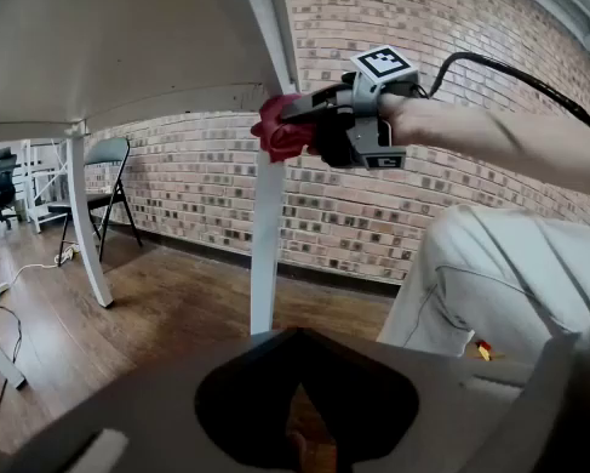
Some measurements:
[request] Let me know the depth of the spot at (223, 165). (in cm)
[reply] 92.3 cm
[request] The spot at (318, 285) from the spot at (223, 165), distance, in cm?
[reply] 84.1 cm
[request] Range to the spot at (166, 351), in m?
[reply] 0.483 m
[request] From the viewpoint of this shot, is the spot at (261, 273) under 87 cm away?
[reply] yep
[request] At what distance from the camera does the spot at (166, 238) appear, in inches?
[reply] 45.9 in
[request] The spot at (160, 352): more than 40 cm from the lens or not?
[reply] yep
